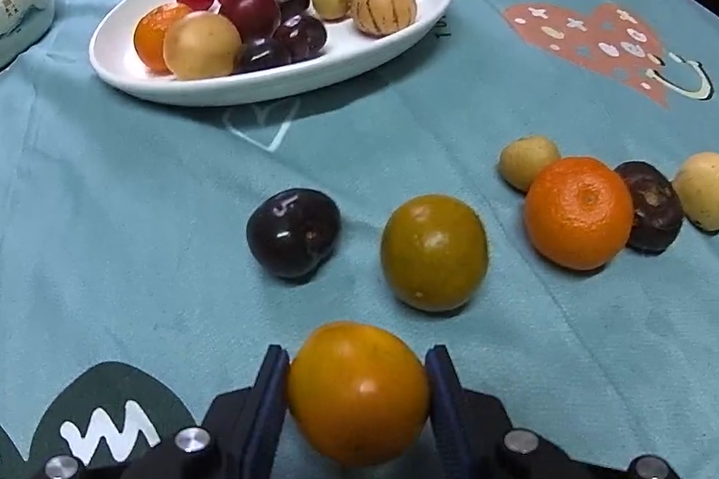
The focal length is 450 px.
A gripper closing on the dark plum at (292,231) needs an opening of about 3.5 centimeters.
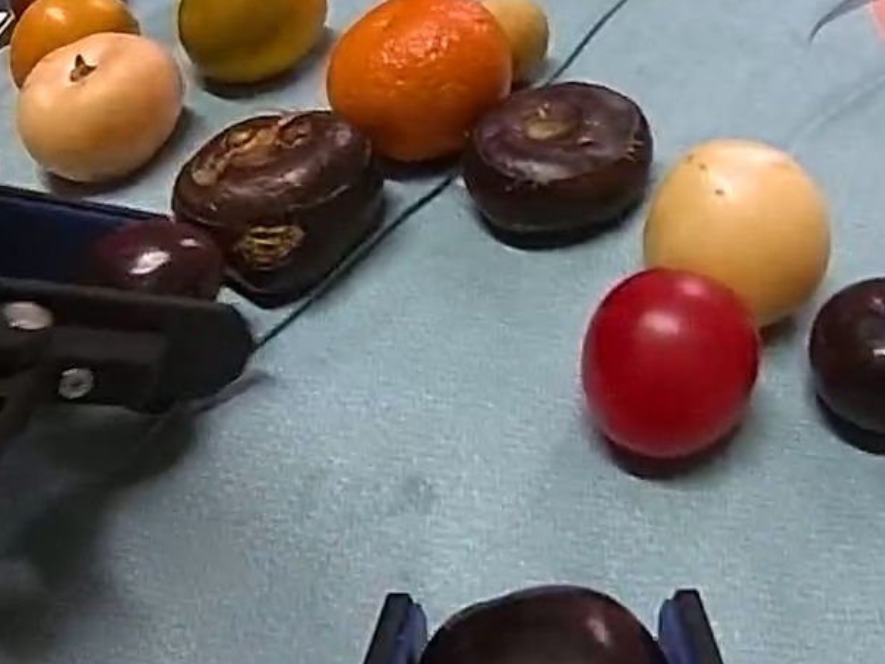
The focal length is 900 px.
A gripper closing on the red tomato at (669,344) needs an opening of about 2.9 centimeters.
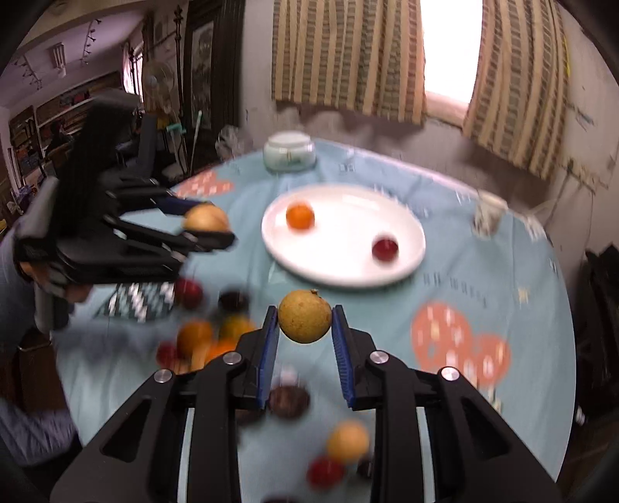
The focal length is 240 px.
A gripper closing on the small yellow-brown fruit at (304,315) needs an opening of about 2.5 centimeters.
